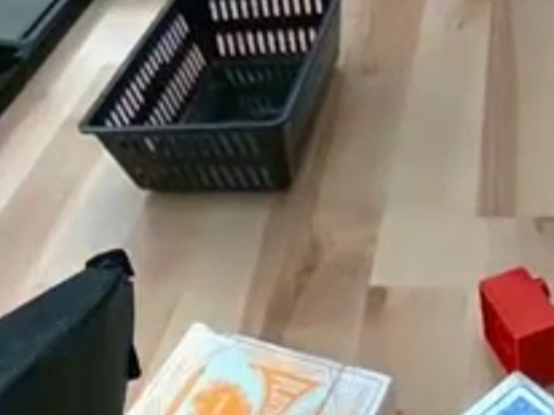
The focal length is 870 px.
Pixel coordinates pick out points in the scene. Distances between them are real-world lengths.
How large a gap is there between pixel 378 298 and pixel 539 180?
0.102 m

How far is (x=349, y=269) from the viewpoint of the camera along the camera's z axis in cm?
39.7

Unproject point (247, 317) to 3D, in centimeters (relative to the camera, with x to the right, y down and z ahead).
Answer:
(-1.3, 4.8, 38.8)

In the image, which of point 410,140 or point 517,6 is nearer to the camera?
point 410,140

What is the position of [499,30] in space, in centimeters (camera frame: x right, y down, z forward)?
(13.6, -10.8, 52.0)

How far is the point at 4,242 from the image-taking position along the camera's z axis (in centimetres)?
47.1

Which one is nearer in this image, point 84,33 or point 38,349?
point 38,349

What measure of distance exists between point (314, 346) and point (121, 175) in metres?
0.181

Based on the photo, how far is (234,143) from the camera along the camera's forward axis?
16.62 inches

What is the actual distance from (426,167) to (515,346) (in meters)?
0.147

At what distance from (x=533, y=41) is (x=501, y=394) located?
0.267m

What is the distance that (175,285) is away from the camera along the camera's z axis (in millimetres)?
416

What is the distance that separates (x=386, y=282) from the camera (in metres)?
0.386

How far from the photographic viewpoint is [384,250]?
401 millimetres

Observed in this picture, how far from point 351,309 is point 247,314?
0.047 m

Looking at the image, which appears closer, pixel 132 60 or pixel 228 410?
pixel 228 410

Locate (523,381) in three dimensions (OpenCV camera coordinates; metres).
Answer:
(0.087, 0.061, 0.308)

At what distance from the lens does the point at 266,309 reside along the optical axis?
1.280ft

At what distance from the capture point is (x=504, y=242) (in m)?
0.387

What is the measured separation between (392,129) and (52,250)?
7.52 inches

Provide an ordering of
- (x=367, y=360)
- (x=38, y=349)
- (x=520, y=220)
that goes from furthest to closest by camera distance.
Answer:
(x=520, y=220) > (x=367, y=360) > (x=38, y=349)

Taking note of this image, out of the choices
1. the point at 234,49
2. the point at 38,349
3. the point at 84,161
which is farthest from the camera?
the point at 234,49

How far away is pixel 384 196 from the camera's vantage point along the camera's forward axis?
429 millimetres
